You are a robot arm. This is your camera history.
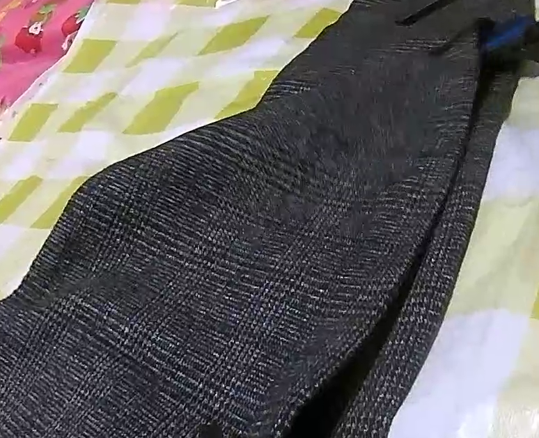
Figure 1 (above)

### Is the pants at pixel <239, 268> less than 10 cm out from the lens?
no

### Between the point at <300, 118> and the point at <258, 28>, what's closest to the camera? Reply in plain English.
That's the point at <300, 118>.

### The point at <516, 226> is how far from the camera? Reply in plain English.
Roughly 16.9 cm from the viewpoint.

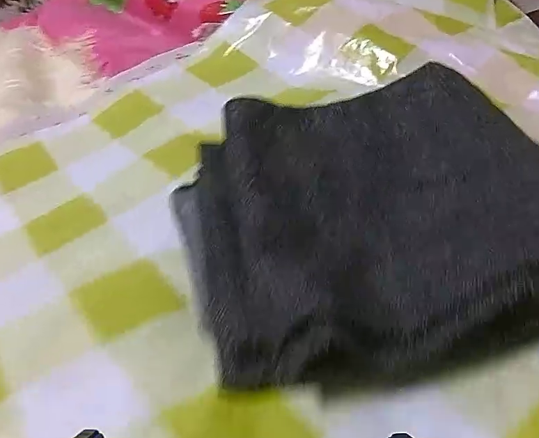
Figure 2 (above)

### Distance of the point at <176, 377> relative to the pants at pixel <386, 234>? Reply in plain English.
roughly 12.7 cm

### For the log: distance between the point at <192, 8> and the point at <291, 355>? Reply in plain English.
Close to 48.9 cm.

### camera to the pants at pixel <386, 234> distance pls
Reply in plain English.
Around 26.2 cm.

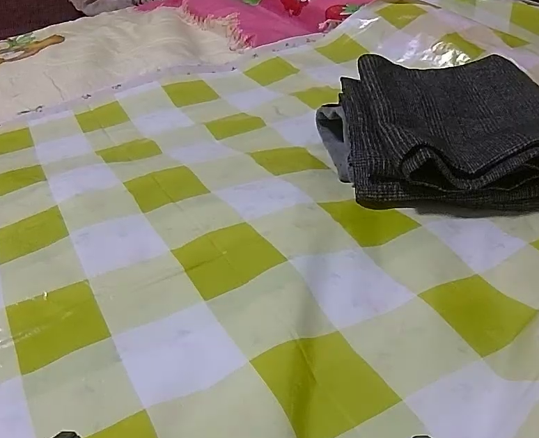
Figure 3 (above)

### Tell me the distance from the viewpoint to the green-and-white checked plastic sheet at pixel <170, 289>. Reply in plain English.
Approximately 29.8 cm.

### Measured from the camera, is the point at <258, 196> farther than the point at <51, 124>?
no

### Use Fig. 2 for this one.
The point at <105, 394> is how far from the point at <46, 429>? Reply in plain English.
It comes to 3.4 cm.

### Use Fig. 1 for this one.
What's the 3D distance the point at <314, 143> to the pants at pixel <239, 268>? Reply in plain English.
6.7 cm or so.

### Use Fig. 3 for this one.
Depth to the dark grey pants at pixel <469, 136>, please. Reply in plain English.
The dark grey pants at pixel <469, 136> sits about 41.1 cm away.

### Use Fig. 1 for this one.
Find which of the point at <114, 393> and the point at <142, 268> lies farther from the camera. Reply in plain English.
The point at <142, 268>, I'd say.

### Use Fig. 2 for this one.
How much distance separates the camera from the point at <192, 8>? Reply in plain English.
Around 57.1 cm.

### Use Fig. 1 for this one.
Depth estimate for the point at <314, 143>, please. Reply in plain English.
About 22.4 cm.

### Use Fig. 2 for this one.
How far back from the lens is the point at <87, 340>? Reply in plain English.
I'd estimate 26.2 cm.

